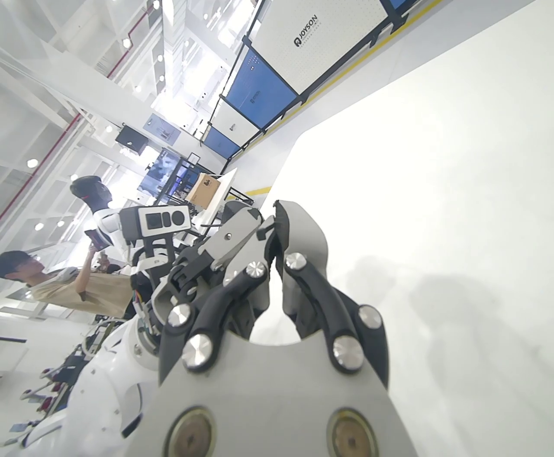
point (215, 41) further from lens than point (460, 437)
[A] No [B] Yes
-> B
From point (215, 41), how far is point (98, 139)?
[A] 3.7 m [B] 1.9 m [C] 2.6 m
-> A
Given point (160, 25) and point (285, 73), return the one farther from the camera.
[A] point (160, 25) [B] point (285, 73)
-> A
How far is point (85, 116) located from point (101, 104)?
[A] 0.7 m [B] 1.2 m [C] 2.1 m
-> A
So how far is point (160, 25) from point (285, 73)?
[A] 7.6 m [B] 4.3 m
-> B
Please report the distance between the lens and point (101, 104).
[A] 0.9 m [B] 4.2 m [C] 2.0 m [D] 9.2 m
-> B
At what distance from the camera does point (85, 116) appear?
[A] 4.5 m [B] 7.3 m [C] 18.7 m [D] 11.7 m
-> A
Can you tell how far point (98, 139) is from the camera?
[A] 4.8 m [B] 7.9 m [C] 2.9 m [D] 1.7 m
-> A
